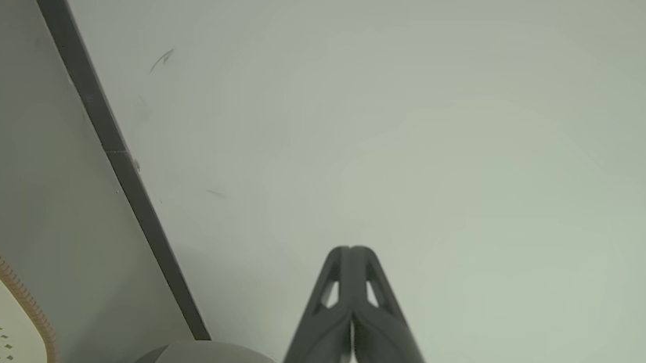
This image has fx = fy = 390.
(1) in the picture how much farther away pixel (x=188, y=214) is than pixel (x=159, y=56)
Measure in millimeters. Reply in plain English.
Solution: It's 164 millimeters deeper.
(2) Is pixel (x=504, y=166) more distant from the camera than 1700 millimeters?
Solution: no
(3) Compute the depth of pixel (x=319, y=64) in camera coordinates. Measure in millimeters. Reply in plain English.
Solution: I'd say 665 millimeters.
(4) How far does pixel (x=540, y=95) lie from the point of view of this shot? Measure in millimeters. Reply in plain English.
Solution: I'd say 637 millimeters.
(5) Estimate depth: pixel (x=301, y=80). Measure in millimeters. Reply in plain English.
Solution: Around 682 millimeters.
(6) the depth at pixel (x=156, y=179)? Measure in millimeters. Reply in plain English.
Solution: That's 814 millimeters.
